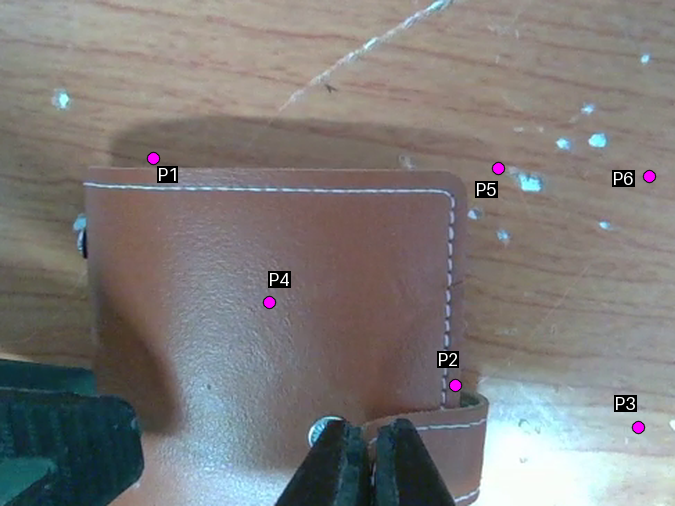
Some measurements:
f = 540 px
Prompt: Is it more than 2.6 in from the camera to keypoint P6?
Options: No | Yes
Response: Yes

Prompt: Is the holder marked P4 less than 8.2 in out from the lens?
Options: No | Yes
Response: Yes

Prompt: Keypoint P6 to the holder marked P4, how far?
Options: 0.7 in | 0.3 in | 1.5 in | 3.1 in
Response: 3.1 in

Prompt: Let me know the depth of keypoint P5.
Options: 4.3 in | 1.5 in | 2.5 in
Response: 4.3 in

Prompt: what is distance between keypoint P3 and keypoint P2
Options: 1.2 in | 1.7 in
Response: 1.7 in

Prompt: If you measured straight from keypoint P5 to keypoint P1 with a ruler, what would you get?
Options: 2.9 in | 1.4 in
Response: 2.9 in

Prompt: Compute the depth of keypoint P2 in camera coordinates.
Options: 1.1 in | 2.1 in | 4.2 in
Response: 4.2 in

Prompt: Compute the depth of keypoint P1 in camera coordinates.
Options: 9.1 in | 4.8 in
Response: 4.8 in

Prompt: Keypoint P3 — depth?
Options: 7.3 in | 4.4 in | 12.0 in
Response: 4.4 in

